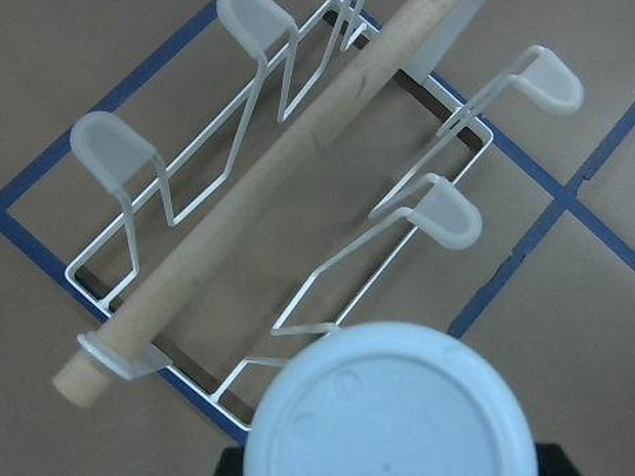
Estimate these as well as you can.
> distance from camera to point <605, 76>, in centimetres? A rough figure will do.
Approximately 42cm.
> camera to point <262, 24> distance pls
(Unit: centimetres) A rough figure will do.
Approximately 23cm.
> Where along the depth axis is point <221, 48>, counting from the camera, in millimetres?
Approximately 390mm.
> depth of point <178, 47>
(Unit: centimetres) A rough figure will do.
Approximately 39cm.
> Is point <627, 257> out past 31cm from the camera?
Yes.
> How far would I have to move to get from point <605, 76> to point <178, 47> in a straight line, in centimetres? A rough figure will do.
Approximately 28cm.
